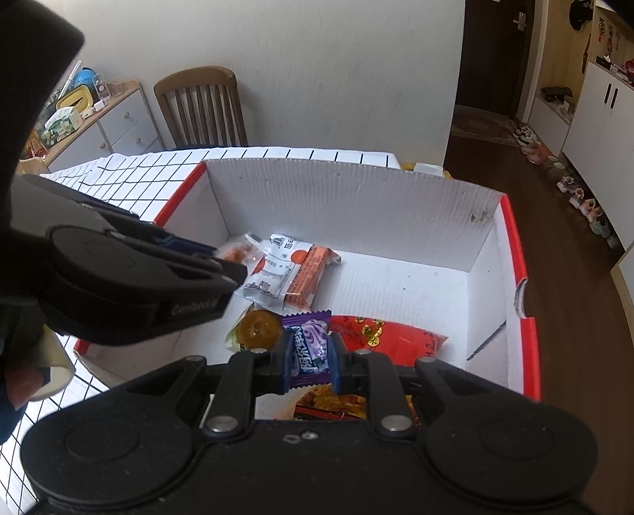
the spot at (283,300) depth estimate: 9 inches
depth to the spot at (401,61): 31 inches
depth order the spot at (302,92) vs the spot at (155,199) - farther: The spot at (302,92)
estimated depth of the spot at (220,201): 11 inches
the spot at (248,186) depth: 11 inches
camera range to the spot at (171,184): 17 inches
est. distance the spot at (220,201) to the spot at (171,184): 8 inches
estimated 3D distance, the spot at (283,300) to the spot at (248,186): 5 inches
